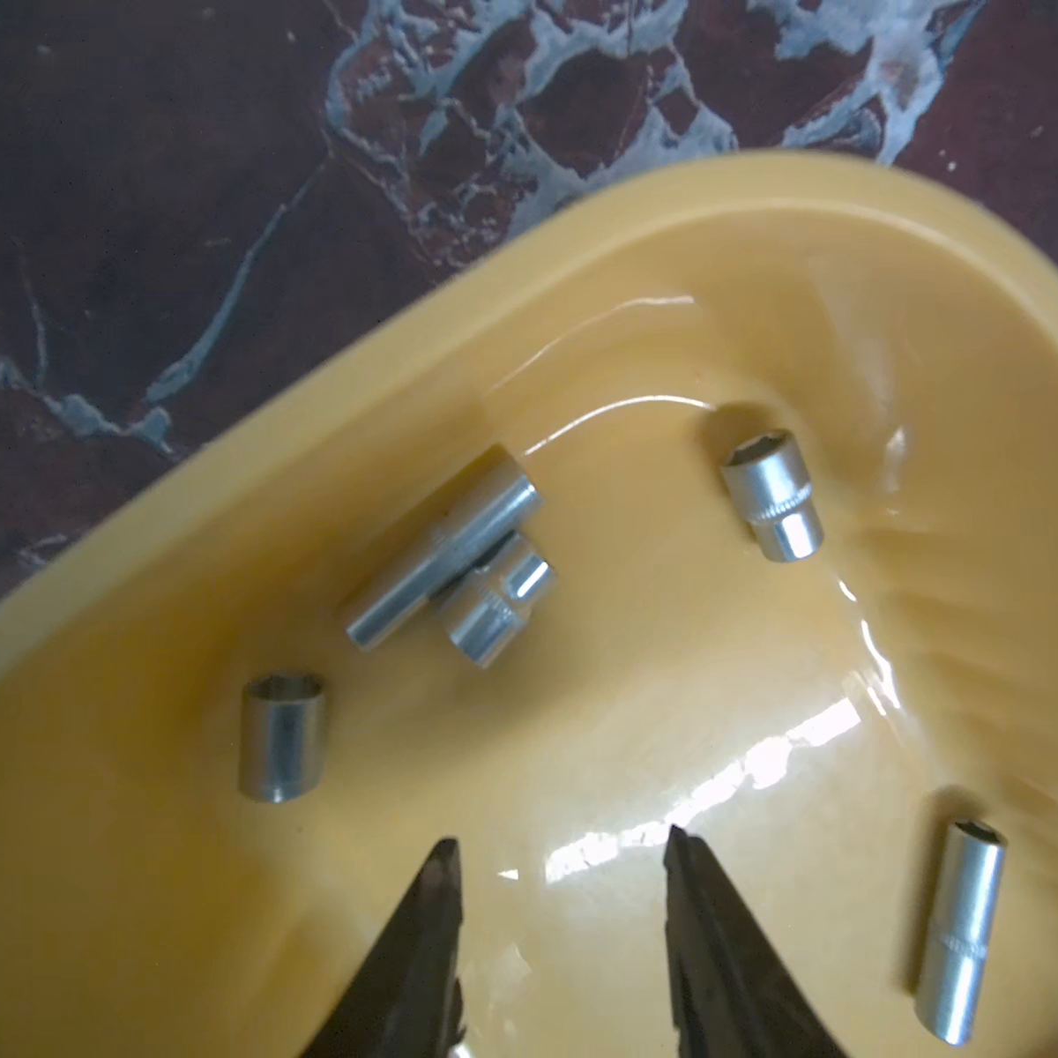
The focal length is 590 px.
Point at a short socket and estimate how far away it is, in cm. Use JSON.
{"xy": [765, 472], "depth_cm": 11.7}
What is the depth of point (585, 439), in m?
0.127
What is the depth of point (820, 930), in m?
0.143
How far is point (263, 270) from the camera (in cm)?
12.1
